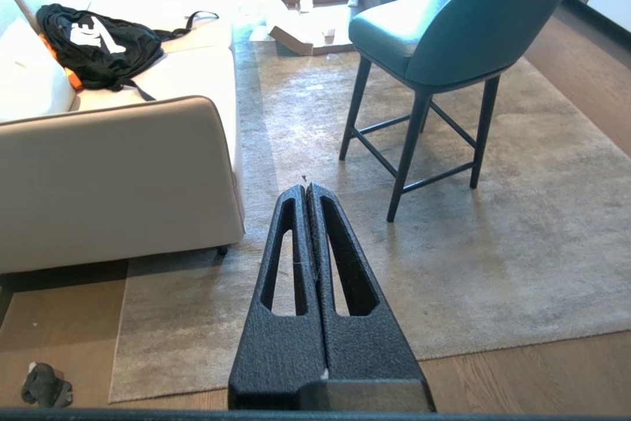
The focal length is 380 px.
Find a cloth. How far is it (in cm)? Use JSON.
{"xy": [45, 385], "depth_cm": 103.2}
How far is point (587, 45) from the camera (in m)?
2.01
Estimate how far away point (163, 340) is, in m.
1.15
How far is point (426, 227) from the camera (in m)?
1.34
